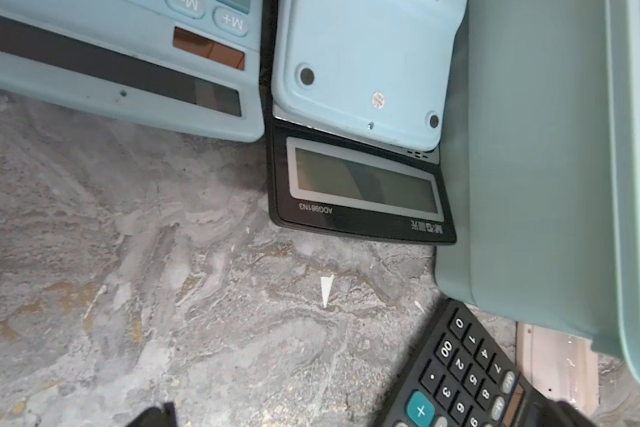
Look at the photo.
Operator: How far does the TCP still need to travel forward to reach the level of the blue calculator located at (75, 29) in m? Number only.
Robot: 0.097
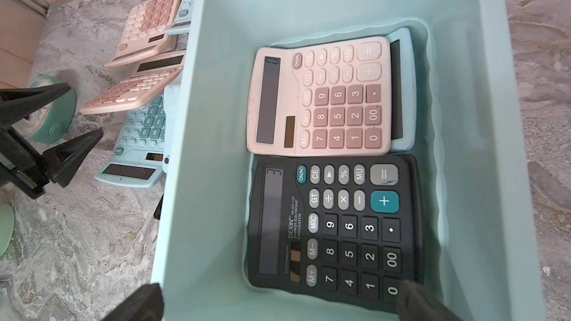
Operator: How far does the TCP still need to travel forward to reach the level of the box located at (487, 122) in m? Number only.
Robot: 0.068
